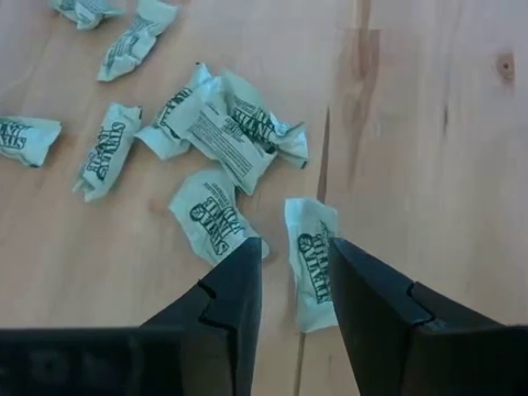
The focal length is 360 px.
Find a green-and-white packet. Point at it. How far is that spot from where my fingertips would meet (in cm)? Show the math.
Where the fingertips would meet: pixel (302, 258), depth ≈ 10.9 cm
Green-and-white packet: pixel (100, 168), depth ≈ 17.2 cm
Ahead = object depth - fingertip depth = 17.2 - 10.9 = 6.3 cm
Right of the fingertips ≈ -9.1 cm
Down from the fingertips ≈ -3.2 cm
Total distance = √(ahead² + right² + down²) = √(6.3² + (-9.1)² + (-3.2)²) = 11.5 cm
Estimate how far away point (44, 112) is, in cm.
19.9
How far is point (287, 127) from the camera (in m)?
0.168
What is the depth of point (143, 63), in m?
0.201
